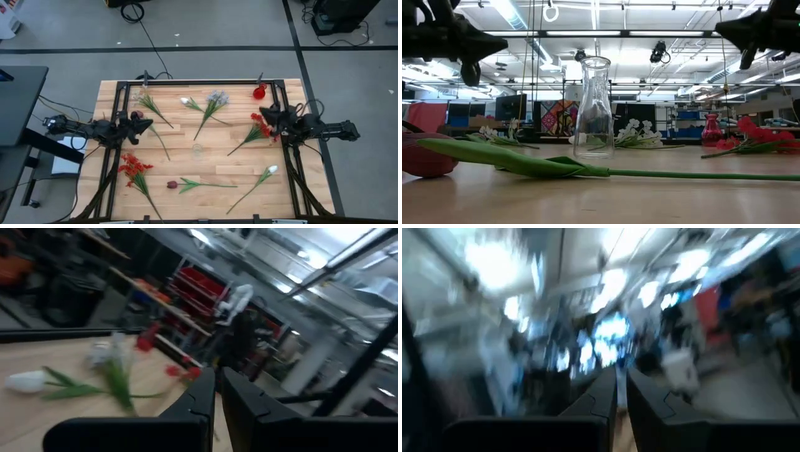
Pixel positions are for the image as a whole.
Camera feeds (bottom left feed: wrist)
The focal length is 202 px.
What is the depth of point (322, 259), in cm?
373.8
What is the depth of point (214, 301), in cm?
442.5
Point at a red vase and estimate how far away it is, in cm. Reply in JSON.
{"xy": [144, 340], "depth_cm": 70.3}
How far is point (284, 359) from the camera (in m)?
4.792
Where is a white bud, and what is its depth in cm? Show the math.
Position in the image: (26, 380)
Edges: (25, 372), (28, 393)
Apparent size = √((28 − 25)² + (393 − 372)²) = 21 px
Physical size ≈ 3.0 cm
Distance = focal length × physical size ÷ apparent size = 202 × 3.0 ÷ 21 = 28.9 cm
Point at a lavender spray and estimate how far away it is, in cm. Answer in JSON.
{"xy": [109, 352], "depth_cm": 44.9}
